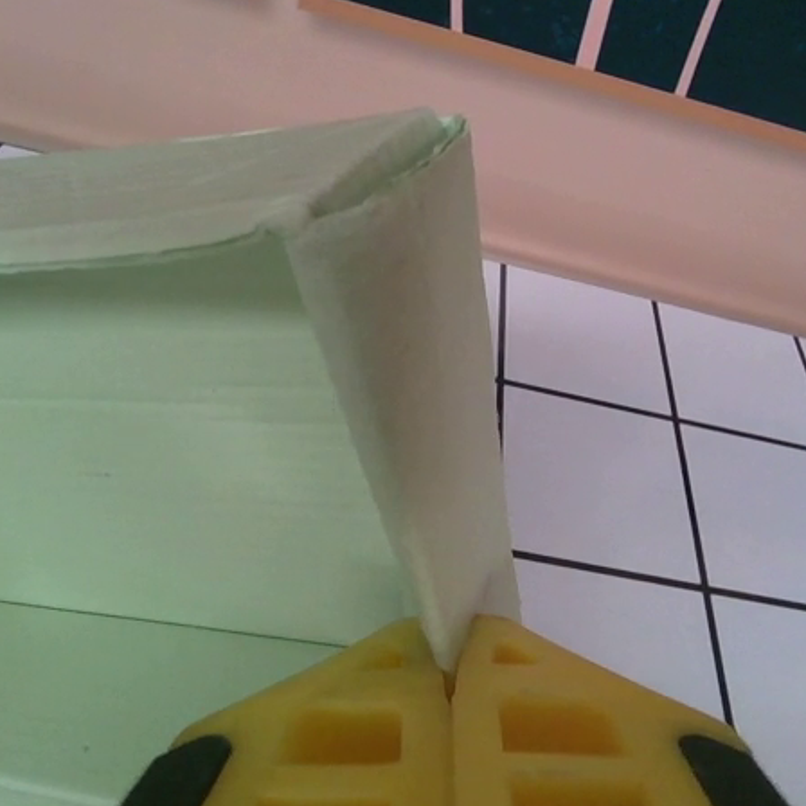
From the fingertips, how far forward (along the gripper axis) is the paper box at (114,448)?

About 0.059 m.

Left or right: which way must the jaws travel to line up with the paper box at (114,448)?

Left, that's it.

